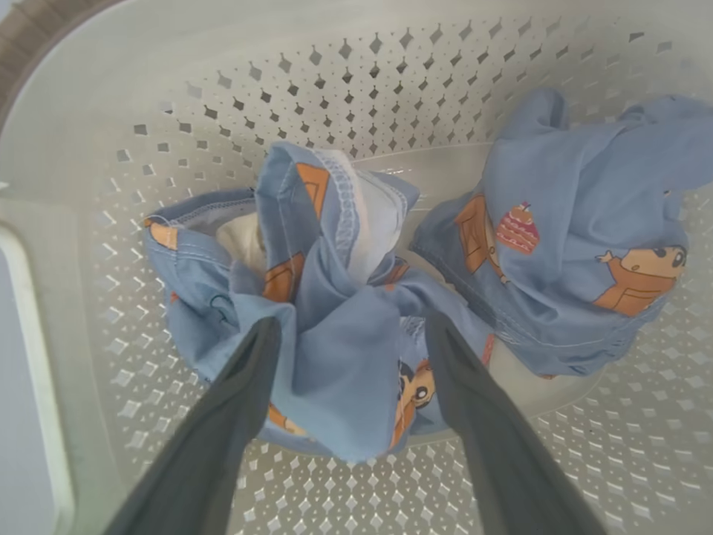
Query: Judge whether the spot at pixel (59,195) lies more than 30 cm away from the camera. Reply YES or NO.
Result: NO
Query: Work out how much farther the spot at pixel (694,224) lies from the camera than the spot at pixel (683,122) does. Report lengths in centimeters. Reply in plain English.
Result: Compared with the spot at pixel (683,122), the spot at pixel (694,224) is farther from the lens by 2.8 cm.
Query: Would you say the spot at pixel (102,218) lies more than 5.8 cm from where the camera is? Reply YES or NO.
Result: YES
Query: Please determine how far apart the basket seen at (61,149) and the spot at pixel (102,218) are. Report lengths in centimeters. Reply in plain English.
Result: The 3D distance between the basket seen at (61,149) and the spot at pixel (102,218) comes to 3.1 cm.
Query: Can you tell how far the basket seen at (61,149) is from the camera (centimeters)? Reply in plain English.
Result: The camera depth at the basket seen at (61,149) is 11.7 cm.
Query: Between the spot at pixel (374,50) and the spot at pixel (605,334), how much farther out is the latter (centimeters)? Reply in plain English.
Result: The camera's distance to the spot at pixel (605,334) is greater than its distance to the spot at pixel (374,50) by 2.6 cm.
